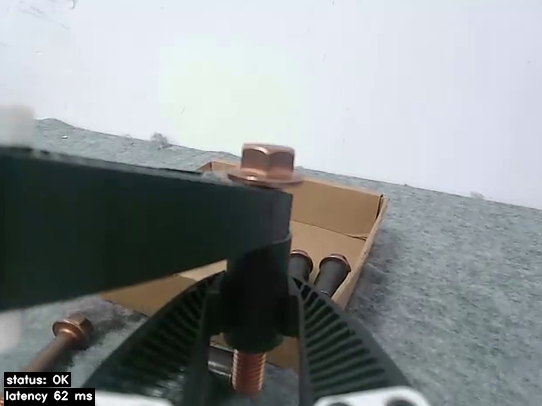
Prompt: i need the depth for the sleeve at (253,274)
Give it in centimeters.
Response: Roughly 11 centimetres.

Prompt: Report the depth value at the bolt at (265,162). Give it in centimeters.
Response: 11 centimetres.

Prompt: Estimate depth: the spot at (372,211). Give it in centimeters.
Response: 30 centimetres.

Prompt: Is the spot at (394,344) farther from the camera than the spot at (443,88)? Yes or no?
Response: no

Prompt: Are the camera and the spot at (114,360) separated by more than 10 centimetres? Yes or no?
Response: no

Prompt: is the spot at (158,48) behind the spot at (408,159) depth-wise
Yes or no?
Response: yes

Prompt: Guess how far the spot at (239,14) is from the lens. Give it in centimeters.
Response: Around 44 centimetres.

